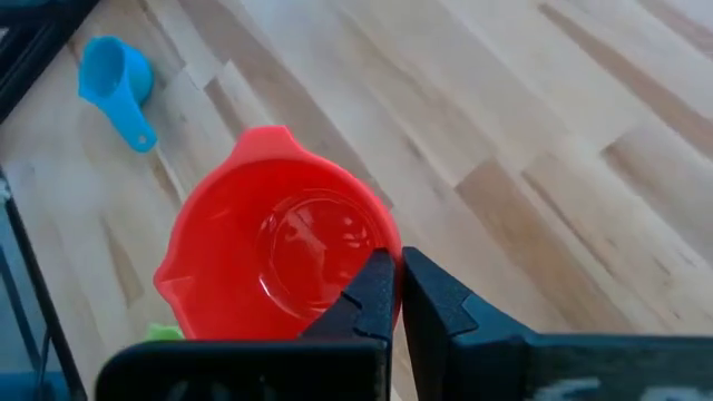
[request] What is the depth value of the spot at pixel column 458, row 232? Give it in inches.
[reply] 11.0 in
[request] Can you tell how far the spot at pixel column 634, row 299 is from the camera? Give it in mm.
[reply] 237 mm
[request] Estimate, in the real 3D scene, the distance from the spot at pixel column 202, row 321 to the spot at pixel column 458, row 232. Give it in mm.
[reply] 207 mm
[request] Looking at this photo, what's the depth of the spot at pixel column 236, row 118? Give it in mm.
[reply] 367 mm
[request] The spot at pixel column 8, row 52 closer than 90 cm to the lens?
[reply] Yes
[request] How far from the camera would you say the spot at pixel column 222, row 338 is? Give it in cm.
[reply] 11.9 cm
